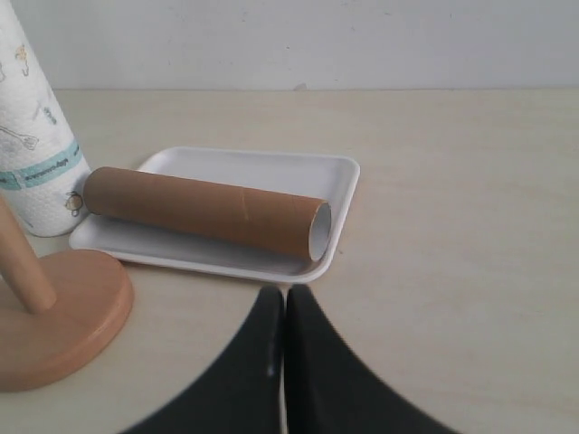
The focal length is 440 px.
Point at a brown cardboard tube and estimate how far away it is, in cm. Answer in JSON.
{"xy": [284, 223], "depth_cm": 35.6}
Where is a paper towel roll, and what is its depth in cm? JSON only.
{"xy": [45, 169], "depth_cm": 43.9}
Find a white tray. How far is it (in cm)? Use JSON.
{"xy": [324, 176], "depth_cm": 49.3}
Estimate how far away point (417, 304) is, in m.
0.339
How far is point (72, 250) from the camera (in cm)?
41.7
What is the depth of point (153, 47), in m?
0.747
